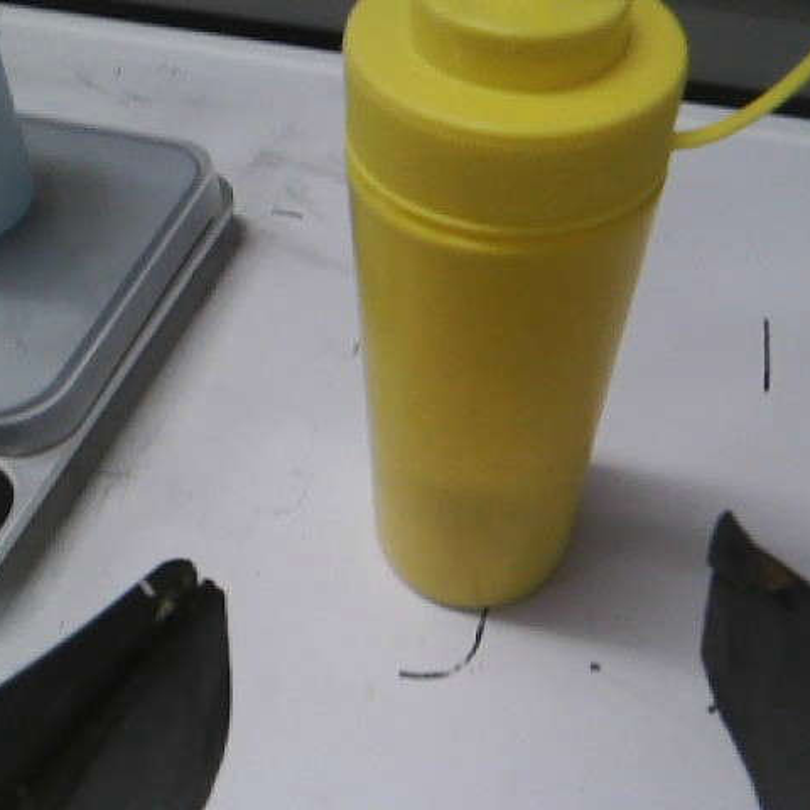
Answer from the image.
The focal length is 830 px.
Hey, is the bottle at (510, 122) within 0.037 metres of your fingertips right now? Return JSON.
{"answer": false}
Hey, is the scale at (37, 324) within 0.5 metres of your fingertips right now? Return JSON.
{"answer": true}
